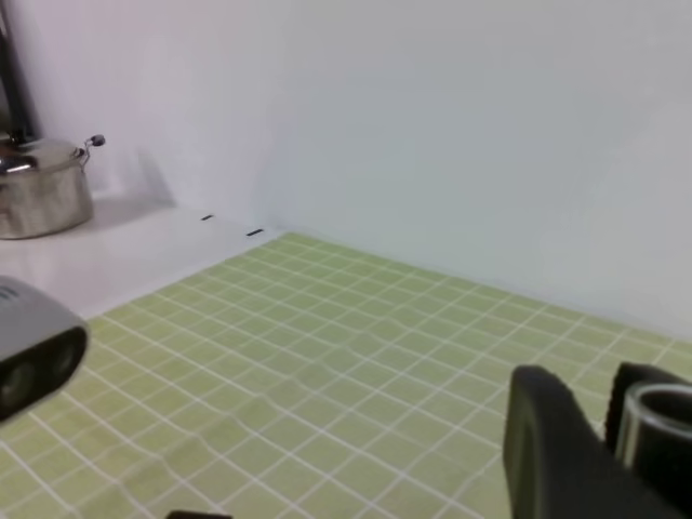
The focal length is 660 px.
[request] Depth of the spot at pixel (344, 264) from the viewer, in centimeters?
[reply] Roughly 93.9 cm
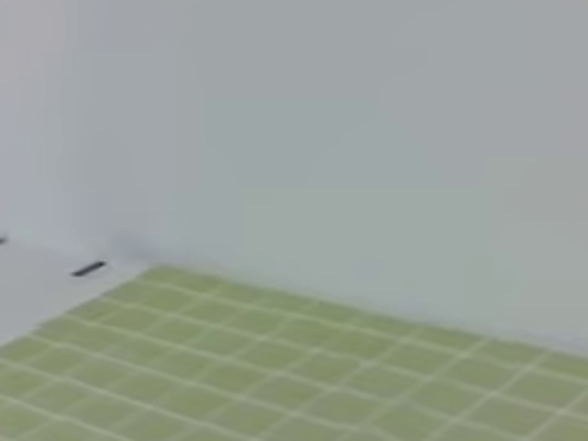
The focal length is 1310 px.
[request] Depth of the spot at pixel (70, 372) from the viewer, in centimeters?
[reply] Roughly 90.1 cm
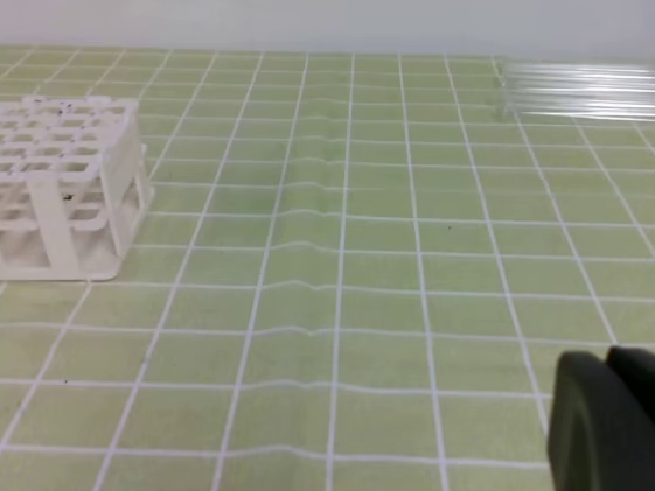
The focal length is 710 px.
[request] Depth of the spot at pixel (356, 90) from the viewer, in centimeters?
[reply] Roughly 63.1 cm
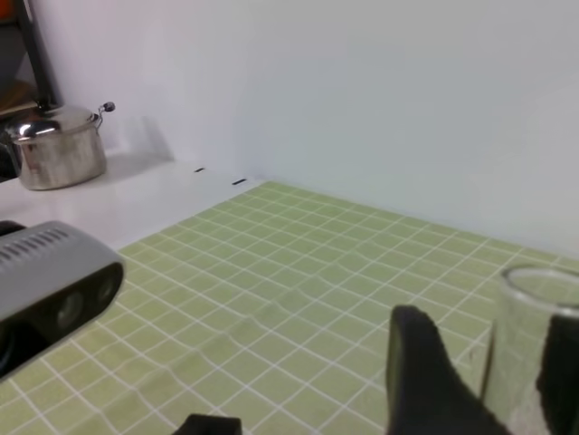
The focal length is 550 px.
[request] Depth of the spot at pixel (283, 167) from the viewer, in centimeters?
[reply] Roughly 104.6 cm
